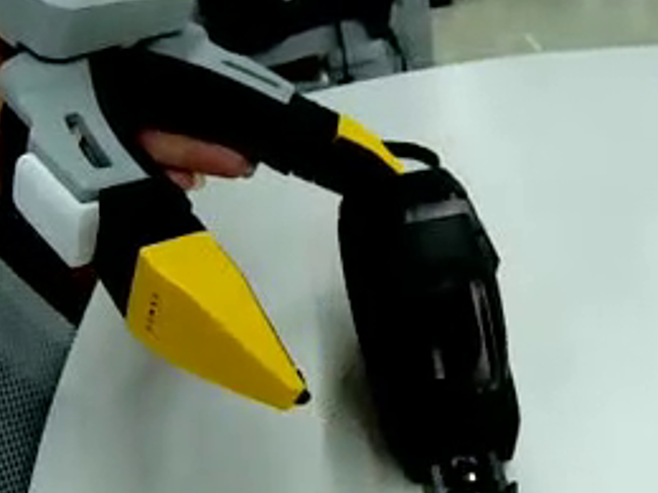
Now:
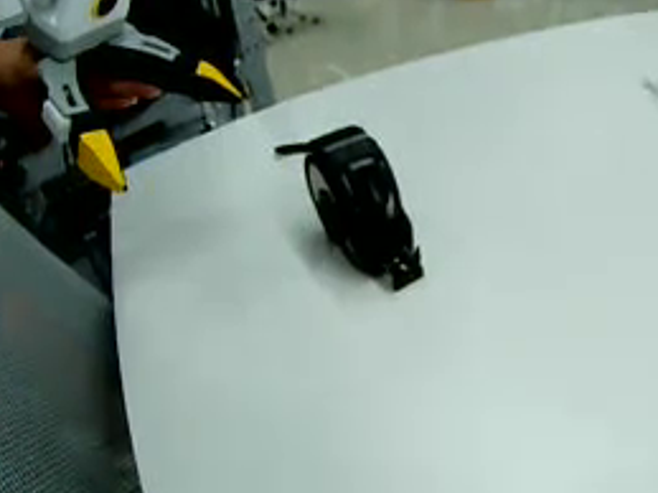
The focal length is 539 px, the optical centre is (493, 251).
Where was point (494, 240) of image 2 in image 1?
out of view
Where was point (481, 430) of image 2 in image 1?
out of view
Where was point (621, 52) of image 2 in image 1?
out of view
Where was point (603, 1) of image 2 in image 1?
out of view
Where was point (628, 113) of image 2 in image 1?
out of view
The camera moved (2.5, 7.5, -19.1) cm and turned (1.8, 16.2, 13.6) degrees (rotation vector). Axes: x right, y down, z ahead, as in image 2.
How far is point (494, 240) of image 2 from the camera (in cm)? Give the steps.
In image 1: out of view, so can't triangulate
Estimated depth: about 36.9 cm
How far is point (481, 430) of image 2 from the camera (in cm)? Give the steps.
In image 1: out of view, so can't triangulate
Estimated depth: about 25.3 cm
